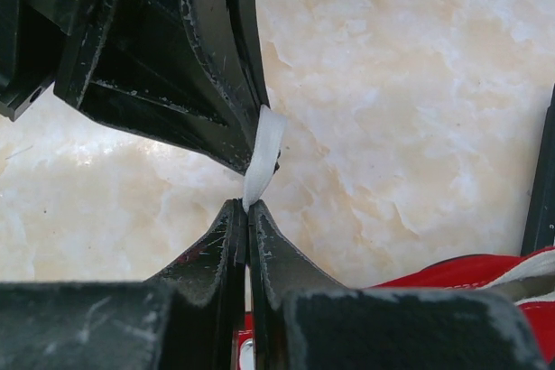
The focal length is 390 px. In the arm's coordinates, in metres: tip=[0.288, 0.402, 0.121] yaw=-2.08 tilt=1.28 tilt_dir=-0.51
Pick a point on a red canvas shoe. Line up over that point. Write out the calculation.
Red canvas shoe: pixel (540, 280)
Where the gripper would land: (245, 256)
Gap right in the image ≈ 0.123 m
Gap up in the image ≈ -0.024 m
Image right, in the arm's axes = (cos(yaw), sin(yaw)) = (cos(-2.08), sin(-2.08)) = (-0.487, -0.873)
Image up, in the arm's axes = (-sin(yaw), cos(yaw)) = (0.873, -0.487)
Move = gap right * image right + gap up * image up = 0.123 * (-0.487, -0.873) + (-0.024) * (0.873, -0.487) = (-0.081, -0.096) m
New position = tip + move = (0.288, 0.402) + (-0.081, -0.096) = (0.207, 0.306) m
Distance to move = sqrt((-0.081)^2 + (-0.096)^2) = 0.126 m
Already lined up (within 0.02 m)? 0.126 >= 0.02, so no
